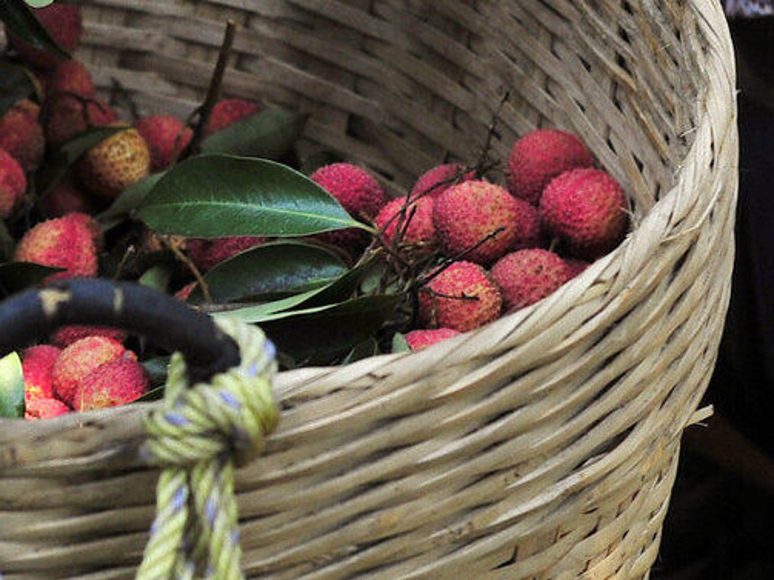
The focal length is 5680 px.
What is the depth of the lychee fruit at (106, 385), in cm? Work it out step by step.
Edge pixels: (73, 403), (145, 371)
Real size: about 2.8 cm
Size in pixels = sqrt((145 - 73)^2 + (403 - 371)^2) = 79 px
Distance = focal length * real size / size in pixels = 5680 * 2.8 / 79 = 201.3 cm
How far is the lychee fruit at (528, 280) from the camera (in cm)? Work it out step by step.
Edge pixels: (502, 307), (577, 269)
Real size: about 3.1 cm
Size in pixels = sqrt((577 - 502)^2 + (307 - 269)^2) = 84 px
Distance = focal length * real size / size in pixels = 5680 * 3.1 / 84 = 209.6 cm
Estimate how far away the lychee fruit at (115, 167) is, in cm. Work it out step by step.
Edge pixels: (84, 184), (147, 142)
Real size: about 3.0 cm
Size in pixels = sqrt((147 - 84)^2 + (184 - 142)^2) = 76 px
Distance = focal length * real size / size in pixels = 5680 * 3.0 / 76 = 224.2 cm
